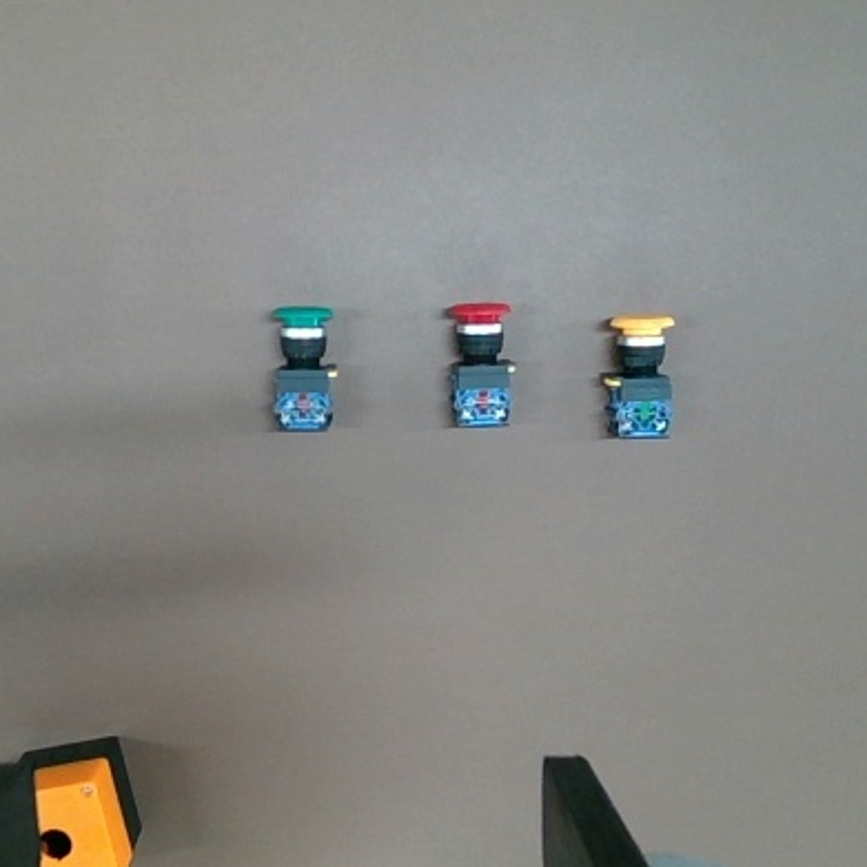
Tell me the along-axis distance from the gripper's tips to the green button at (304, 369). Measure in cm. Answer in a sentence.

Along the tool axis, the green button at (304, 369) sits beyond the tool tip by 39.1 cm.

you need to point at the green button at (304, 369) - up or down in your camera picture? Answer in a sentence.

In the wrist camera image, pointing straight at the green button at (304, 369) requires the gripper to move up.

